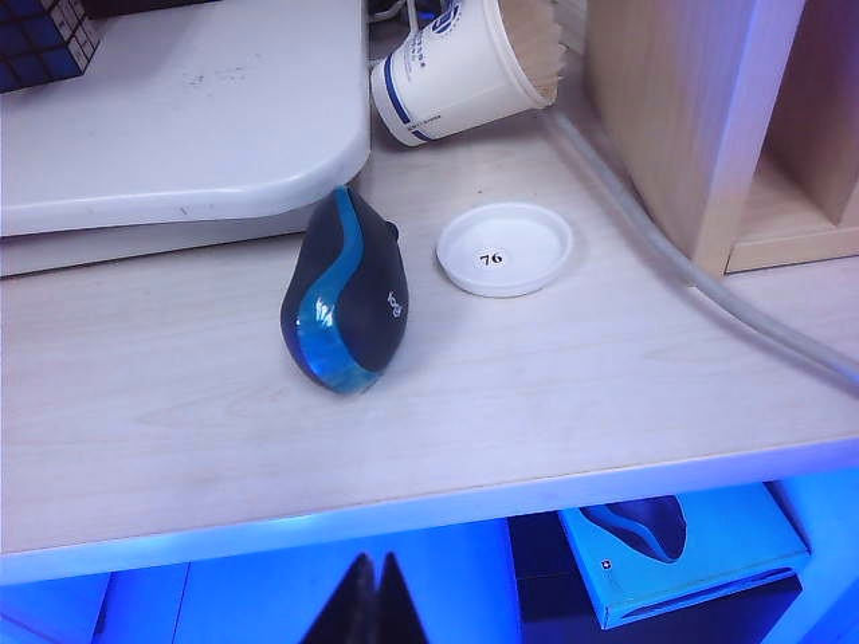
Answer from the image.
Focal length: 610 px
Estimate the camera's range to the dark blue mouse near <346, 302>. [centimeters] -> 22.9 cm.
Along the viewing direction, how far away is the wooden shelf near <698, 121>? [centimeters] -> 24.1 cm.
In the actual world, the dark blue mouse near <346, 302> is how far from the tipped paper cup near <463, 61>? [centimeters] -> 17.0 cm.
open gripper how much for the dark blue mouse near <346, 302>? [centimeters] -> 4.8 cm.
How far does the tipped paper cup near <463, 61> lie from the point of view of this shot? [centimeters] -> 32.6 cm.
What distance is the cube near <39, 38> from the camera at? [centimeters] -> 37.2 cm.
